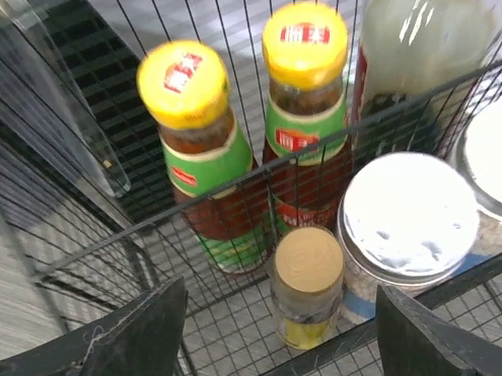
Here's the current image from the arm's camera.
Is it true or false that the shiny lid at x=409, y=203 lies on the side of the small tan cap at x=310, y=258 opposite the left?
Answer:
True
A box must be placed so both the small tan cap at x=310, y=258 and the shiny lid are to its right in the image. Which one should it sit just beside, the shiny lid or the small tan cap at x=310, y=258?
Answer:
The small tan cap
